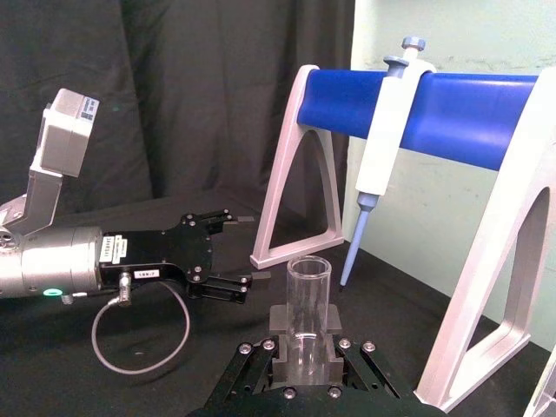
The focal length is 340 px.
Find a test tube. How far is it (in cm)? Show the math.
Pixel: (307, 290)
Edges: (287, 319), (326, 320)
Size in pixels = sqrt((326 - 287)^2 + (320 - 319)^2) = 39 px
Actual size ≈ 1.6 cm
Distance from the camera = focal length * actual size / size in pixels = 340 * 1.6 / 39 = 13.9 cm
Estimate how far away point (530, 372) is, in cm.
33.9
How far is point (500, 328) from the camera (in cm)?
36.6
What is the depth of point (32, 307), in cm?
40.9
